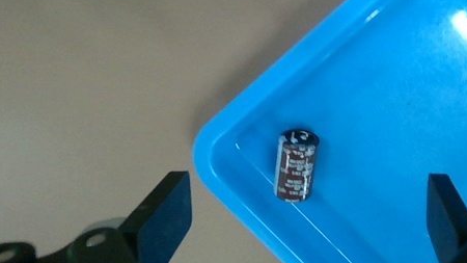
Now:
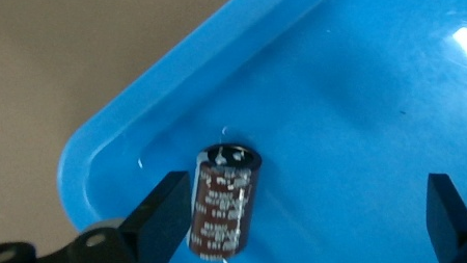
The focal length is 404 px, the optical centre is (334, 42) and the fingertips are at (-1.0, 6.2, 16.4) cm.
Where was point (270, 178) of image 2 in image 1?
[324, 150]
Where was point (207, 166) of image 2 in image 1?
[287, 144]
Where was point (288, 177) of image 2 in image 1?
[336, 149]
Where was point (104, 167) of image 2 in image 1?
[218, 149]
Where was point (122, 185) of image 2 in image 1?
[229, 160]
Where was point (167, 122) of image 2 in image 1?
[256, 118]
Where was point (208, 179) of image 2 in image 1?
[288, 152]
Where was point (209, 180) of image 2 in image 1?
[288, 152]
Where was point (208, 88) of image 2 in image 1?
[282, 95]
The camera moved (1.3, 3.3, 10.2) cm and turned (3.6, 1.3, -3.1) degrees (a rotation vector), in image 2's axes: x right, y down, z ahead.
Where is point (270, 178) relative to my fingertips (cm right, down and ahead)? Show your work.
In image 1: (324, 150)
Lens distortion: small
Corrected for the turn = (324, 150) rotated by (-3.6, -1.3, 3.1) degrees = (308, 177)
Parallax in x = 308 - 270 = 38 px
Pixels from centre = 308 - 334 = -26 px
Depth = (focal length * move right - pixels from centre * move ahead) / parallax = (404 * 1.3 - (-26) * 10.2) / 38 = (525.2 - (-265.2)) / 38 = 790.4 / 38 = 20.8 cm
Right of the camera = (x - centre x) * depth / focal length = (270 - 334) * 20.8 / 404 = -3.3 cm
Down from the camera = (y - centre y) * depth / focal length = (178 - 42) * 20.8 / 404 = 7.0 cm
From the fingertips = (right, down, depth) - fingertips = (-3.3, 7.0, 20.8) - (-1.0, 6.2, 16.4) = (-2.3, 0.8, 4.4) cm
If I closed now, would that point be between the fingertips? no
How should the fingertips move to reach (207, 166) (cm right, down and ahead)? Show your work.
In image 1: (287, 144)
Lens distortion: small
Corrected for the turn = (287, 144) rotated by (-3.6, -1.3, 3.1) degrees = (270, 169)
Parallax in x = 270 - 207 = 63 px
Pixels from centre = 270 - 334 = -64 px
Depth = (focal length * move right - pixels from centre * move ahead) / parallax = (404 * 1.3 - (-64) * 10.2) / 63 = (525.2 - (-652.8)) / 63 = 1178 / 63 = 18.7 cm
Right of the camera = (x - centre x) * depth / focal length = (207 - 334) * 18.7 / 404 = -5.9 cm
Down from the camera = (y - centre y) * depth / focal length = (166 - 42) * 18.7 / 404 = 5.7 cm
From the fingertips = (right, down, depth) - fingertips = (-5.9, 5.7, 18.7) - (-1.0, 6.2, 16.4) = (-4.9, -0.5, 2.3) cm
If I closed now, would that point be between the fingertips? no
